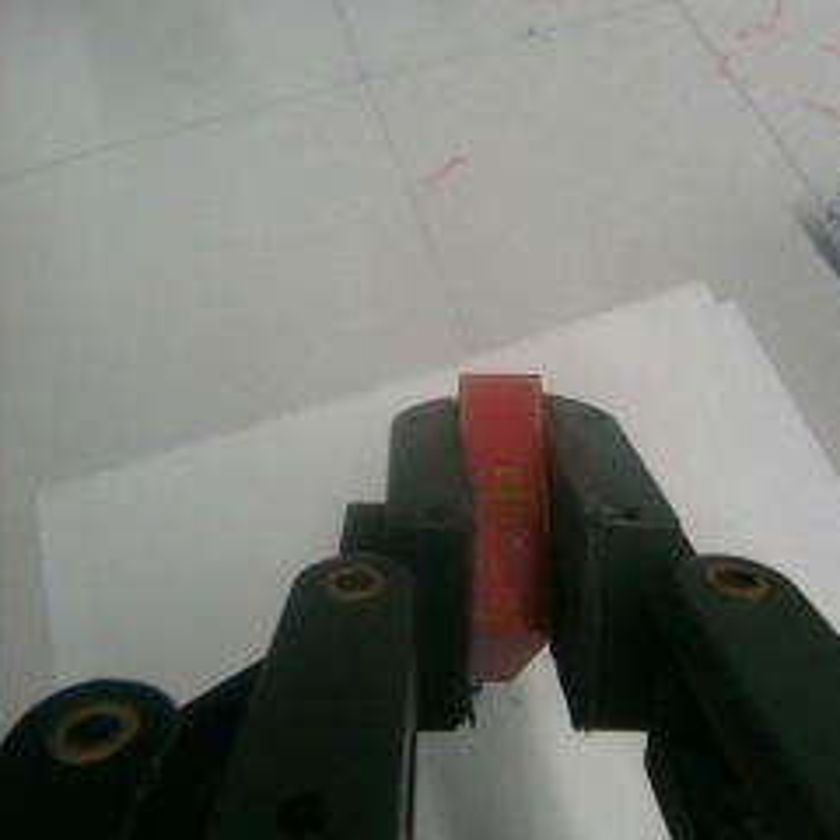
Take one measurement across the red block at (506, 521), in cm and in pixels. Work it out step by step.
Real span ≈ 4.0 cm
Endpoints: (499, 377), (515, 674)
Span in the image = √((515 - 499)² + (674 - 377)²) = 297 px
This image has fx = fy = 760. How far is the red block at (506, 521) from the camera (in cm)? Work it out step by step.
Distance = focal length · real span / span in the image = 760 · 4.0 / 297 = 10.2 cm
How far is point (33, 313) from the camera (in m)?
0.181
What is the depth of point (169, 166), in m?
0.200
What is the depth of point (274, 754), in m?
0.051
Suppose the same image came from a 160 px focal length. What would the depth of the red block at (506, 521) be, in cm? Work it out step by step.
Distance = focal length · real span / span in the image = 160 · 4.0 / 297 = 2.2 cm
